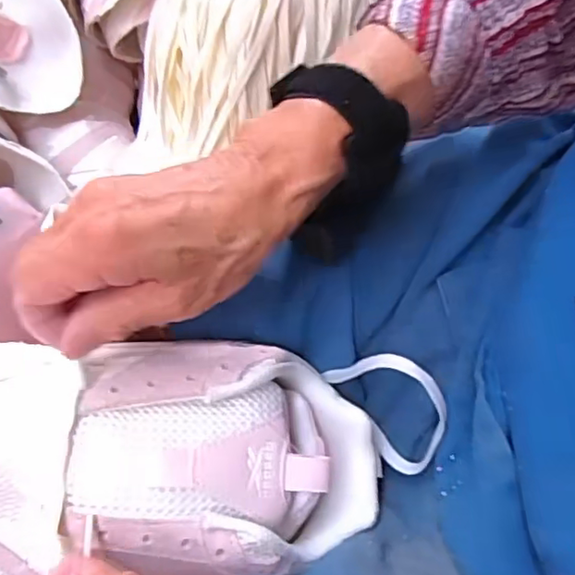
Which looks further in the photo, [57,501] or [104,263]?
[57,501]

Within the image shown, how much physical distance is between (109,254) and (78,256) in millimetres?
13

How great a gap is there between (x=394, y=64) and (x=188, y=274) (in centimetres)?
12.3

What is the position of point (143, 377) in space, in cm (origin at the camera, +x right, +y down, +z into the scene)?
(-6.6, 4.1, 26.8)

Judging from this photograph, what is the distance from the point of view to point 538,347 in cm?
27.4

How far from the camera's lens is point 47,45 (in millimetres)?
572

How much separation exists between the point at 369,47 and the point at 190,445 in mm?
190

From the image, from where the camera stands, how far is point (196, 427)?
26.3 centimetres

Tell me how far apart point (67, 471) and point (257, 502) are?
83 mm

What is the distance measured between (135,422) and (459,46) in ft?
0.699

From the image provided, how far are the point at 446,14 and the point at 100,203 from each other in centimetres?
16.4

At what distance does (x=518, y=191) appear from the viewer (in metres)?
0.332

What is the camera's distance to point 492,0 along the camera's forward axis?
250 millimetres

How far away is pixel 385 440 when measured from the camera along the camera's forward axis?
13.42 inches

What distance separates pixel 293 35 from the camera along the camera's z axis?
0.499 meters

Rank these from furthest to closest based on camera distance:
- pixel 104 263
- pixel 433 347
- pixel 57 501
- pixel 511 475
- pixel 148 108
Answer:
pixel 148 108
pixel 433 347
pixel 511 475
pixel 57 501
pixel 104 263

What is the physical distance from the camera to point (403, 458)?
335mm

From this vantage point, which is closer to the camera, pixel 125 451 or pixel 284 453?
pixel 125 451

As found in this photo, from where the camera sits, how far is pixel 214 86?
1.696ft

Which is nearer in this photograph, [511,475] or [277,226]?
[277,226]

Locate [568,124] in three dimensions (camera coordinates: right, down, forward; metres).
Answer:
(0.160, -0.094, 0.343)

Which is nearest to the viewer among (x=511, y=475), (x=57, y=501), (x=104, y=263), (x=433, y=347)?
(x=104, y=263)

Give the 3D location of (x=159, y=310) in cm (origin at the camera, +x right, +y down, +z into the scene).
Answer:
(-5.3, 0.9, 23.8)
